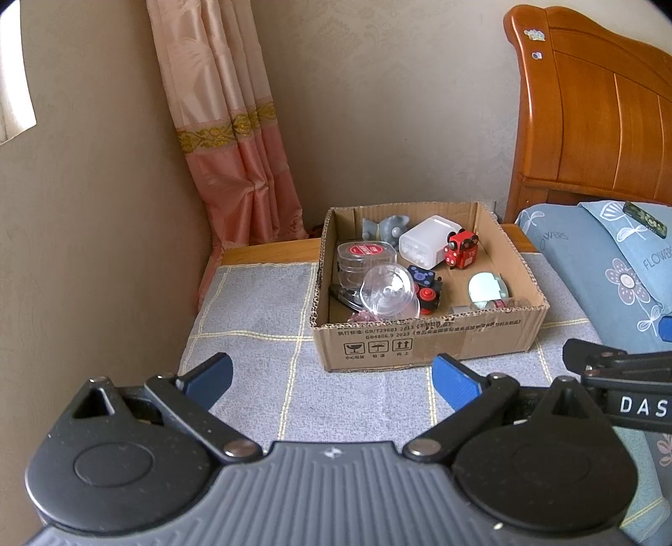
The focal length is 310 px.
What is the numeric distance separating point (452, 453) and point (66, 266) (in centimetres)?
55.1

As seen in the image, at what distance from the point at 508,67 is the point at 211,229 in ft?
3.36

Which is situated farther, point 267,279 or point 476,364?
point 267,279

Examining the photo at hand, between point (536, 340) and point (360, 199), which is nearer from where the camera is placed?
point (536, 340)

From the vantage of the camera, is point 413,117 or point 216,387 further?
point 413,117

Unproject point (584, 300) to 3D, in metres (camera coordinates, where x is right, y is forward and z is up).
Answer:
(0.520, 0.495, -0.036)

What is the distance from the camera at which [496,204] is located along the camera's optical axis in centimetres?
99.0

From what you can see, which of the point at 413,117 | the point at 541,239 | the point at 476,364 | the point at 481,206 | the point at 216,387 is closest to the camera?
the point at 216,387

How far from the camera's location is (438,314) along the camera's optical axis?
367 mm

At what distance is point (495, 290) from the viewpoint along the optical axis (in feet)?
1.15

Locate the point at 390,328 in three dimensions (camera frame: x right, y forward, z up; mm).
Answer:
(54, 289, -42)

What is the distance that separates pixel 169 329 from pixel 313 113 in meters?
0.73

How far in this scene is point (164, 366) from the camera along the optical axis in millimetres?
614

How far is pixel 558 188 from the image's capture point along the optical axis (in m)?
0.71

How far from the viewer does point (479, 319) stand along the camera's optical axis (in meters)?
0.28

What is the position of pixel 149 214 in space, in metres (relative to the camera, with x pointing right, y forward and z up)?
(-0.389, 0.571, 0.145)

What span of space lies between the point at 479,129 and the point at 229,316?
0.90 m

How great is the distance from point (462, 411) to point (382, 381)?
26.4 centimetres

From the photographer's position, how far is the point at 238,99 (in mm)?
555

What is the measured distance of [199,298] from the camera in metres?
0.77

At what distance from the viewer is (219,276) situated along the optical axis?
494mm

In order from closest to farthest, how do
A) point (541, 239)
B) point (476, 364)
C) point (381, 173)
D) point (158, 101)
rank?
point (476, 364), point (158, 101), point (541, 239), point (381, 173)

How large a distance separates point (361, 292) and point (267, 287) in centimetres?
15.6
